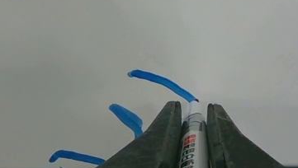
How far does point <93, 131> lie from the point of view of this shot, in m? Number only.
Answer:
0.176
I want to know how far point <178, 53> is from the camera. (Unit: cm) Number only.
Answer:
17.2
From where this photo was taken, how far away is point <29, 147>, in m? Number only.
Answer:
0.169
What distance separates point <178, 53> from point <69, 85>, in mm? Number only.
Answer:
51
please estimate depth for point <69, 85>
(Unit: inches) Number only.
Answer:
6.4
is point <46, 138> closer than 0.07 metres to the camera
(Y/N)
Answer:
N
